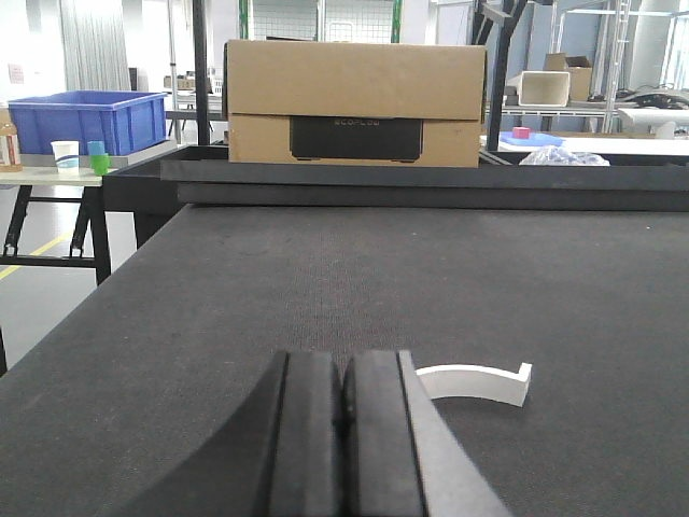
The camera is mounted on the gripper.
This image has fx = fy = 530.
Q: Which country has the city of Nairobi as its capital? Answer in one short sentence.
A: Nairobi is the capital of Kenya.
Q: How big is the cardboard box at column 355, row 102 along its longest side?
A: 0.457 m
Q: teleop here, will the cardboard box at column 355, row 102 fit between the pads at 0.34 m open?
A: yes
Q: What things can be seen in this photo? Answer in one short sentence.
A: There is a dark tabletop with a curved white piece on it, gripper fingers, cardboard boxes, a blue bin, a paper cup, a green cup-like item, a bottle and some shelving.
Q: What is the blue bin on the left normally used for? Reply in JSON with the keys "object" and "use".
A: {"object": "blue bin", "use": "storing and carrying items"}
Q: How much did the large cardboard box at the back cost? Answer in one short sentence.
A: I can't tell what the cardboard box cost from a photo.
